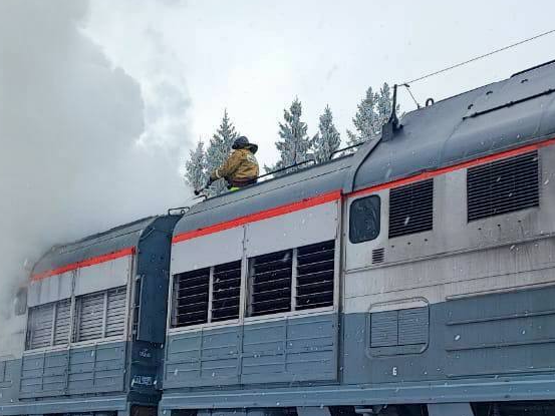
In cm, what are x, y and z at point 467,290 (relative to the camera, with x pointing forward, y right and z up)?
(731, 164, -73)

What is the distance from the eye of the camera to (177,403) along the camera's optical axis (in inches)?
390

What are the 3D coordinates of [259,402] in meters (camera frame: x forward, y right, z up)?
(8.77, -0.19, -2.10)

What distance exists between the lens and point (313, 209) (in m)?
8.91

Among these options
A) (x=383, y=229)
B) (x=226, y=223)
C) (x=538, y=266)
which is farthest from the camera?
(x=226, y=223)

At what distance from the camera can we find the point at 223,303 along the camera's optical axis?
382 inches

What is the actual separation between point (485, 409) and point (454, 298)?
998mm

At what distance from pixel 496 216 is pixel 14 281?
8820 millimetres

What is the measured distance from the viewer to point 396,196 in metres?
8.15

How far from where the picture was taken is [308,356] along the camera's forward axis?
333 inches

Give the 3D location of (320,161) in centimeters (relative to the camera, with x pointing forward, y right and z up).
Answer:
(965, 48, 51)

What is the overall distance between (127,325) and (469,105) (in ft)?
17.3

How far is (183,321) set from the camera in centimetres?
1027

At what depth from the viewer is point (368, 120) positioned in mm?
48592

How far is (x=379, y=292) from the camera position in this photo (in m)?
8.02

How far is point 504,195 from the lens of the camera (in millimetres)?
7285

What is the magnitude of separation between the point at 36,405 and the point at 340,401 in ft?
19.6

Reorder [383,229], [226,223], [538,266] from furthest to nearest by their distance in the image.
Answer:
[226,223]
[383,229]
[538,266]

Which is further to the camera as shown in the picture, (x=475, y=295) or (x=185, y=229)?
(x=185, y=229)

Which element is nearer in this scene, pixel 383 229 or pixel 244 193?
pixel 383 229

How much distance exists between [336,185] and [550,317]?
283cm

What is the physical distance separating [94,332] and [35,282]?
6.94 ft
